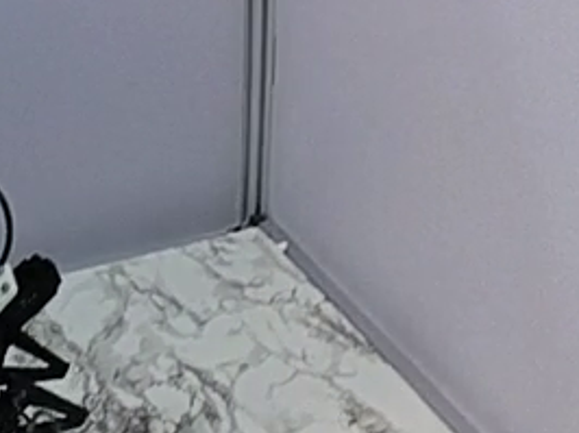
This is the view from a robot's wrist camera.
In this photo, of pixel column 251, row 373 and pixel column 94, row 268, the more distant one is pixel column 94, row 268.
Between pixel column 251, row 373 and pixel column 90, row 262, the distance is 13.5 in.
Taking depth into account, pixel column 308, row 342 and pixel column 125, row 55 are 16.5 in apart.
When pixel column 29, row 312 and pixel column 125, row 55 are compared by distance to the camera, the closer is pixel column 29, row 312.
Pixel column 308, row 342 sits 33.8 in from the camera.
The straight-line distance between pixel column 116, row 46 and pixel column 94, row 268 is 11.3 in.
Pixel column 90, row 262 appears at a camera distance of 40.4 in.
